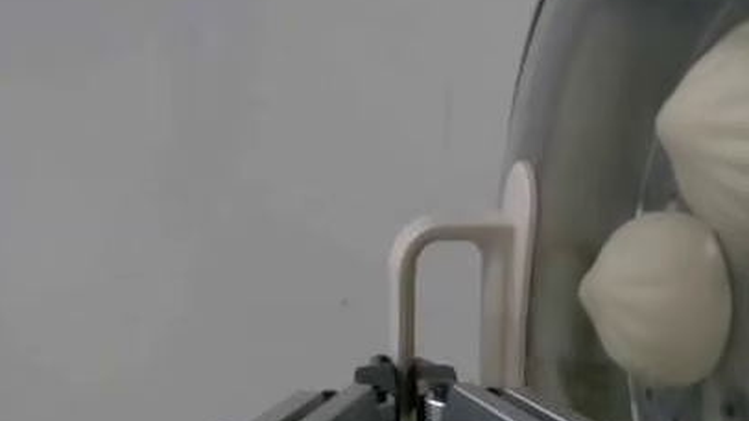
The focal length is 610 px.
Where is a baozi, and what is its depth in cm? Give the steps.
Pixel: (653, 288)
Edge pixels: (626, 225), (701, 377)
Size in pixels = √((701 - 626)² + (377 - 225)²) = 169 px
Actual size ≈ 7.1 cm
Distance = focal length × actual size / size in pixels = 610 × 7.1 / 169 = 25.6 cm
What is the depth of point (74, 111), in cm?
51.4
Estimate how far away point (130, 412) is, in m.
0.55
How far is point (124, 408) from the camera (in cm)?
54.8
